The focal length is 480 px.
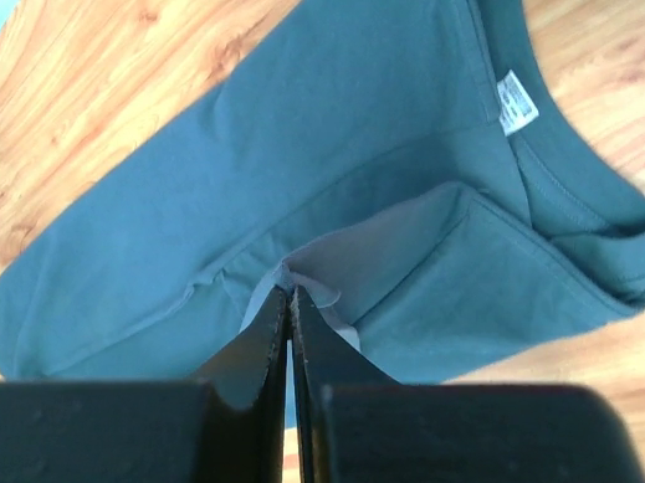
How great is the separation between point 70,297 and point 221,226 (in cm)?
20.4

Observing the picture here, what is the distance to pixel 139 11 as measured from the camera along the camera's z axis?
32.2 centimetres

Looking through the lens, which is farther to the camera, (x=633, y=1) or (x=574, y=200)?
(x=574, y=200)

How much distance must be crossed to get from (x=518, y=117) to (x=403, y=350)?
15.3cm

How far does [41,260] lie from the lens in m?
0.446

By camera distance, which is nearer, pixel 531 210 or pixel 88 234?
pixel 531 210

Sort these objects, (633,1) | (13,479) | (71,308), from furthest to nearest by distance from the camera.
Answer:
1. (71,308)
2. (633,1)
3. (13,479)

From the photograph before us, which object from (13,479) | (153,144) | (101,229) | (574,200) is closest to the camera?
(13,479)

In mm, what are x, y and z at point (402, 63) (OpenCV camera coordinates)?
(44, -98, 266)

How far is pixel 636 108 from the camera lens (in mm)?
236

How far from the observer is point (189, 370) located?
0.419 meters

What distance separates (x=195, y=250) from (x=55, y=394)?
34.5 cm

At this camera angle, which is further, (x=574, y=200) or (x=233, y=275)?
(x=233, y=275)

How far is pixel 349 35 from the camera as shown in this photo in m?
0.267

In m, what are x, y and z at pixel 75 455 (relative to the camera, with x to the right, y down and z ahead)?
(-0.016, 0.014, 0.030)

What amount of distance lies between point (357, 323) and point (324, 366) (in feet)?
0.717

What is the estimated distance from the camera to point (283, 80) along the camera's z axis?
29.4cm

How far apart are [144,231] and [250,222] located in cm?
10.3

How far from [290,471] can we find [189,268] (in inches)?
12.24

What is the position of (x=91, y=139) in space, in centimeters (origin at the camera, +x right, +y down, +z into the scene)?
(-18.8, -8.3, 37.8)

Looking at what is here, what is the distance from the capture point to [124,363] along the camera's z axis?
451mm

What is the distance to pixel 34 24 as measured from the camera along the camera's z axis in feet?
1.190

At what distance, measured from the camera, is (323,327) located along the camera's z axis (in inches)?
4.27
